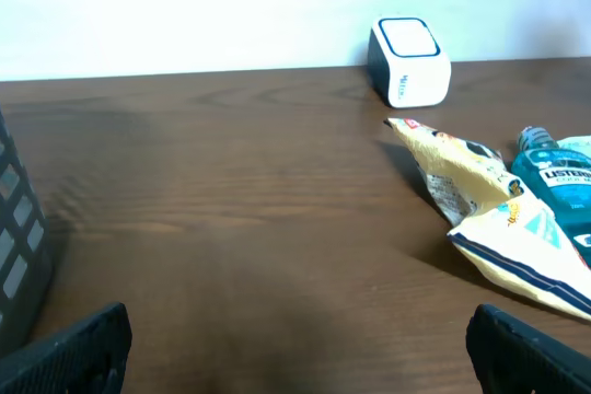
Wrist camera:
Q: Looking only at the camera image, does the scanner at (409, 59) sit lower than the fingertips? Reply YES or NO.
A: NO.
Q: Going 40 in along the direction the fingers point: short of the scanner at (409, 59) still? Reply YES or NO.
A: NO.
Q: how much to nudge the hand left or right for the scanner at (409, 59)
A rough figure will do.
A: 15 cm to the right.
